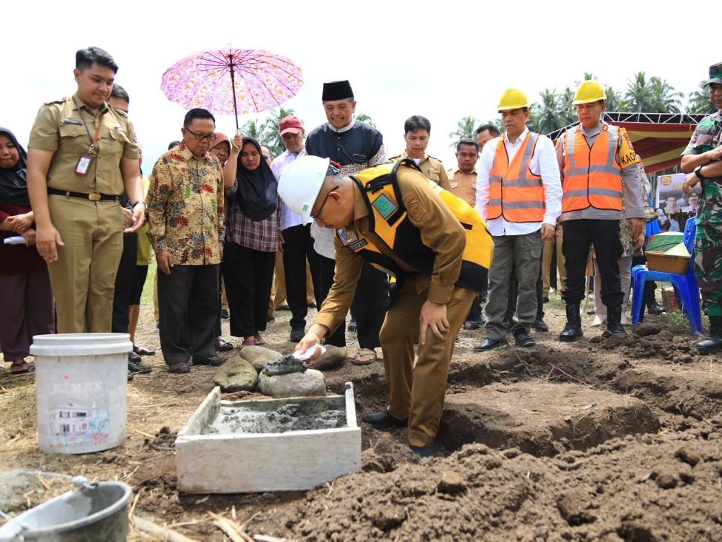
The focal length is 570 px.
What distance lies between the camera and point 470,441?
128 inches

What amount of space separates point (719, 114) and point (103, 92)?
4.69m

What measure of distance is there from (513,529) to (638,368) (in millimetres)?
2724

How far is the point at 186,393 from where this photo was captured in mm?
4171

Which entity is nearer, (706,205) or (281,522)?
(281,522)

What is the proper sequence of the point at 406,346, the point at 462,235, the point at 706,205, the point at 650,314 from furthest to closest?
the point at 650,314 → the point at 706,205 → the point at 406,346 → the point at 462,235

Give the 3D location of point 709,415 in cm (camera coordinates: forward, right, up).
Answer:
(335, 207, -86)

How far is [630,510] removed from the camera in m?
2.07

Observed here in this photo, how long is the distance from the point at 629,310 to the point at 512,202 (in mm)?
3379

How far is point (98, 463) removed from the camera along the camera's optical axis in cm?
281

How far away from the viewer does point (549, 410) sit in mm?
3423

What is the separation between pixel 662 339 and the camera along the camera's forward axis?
505 cm

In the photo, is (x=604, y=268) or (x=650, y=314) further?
(x=650, y=314)

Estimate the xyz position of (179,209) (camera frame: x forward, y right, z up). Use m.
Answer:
(4.75, -1.50, 0.51)

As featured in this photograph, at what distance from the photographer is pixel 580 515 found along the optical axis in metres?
2.10

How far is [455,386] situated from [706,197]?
2.56m

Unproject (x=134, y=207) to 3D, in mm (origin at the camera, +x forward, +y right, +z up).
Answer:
(4194, -1644, 462)

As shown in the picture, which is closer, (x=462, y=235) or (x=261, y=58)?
(x=462, y=235)

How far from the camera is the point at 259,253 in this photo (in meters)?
5.70

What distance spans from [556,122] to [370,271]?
50.3m

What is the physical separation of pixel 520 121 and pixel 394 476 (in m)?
3.97

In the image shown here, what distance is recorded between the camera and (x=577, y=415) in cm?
327

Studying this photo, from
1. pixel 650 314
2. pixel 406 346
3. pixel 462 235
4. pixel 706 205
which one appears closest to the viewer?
pixel 462 235
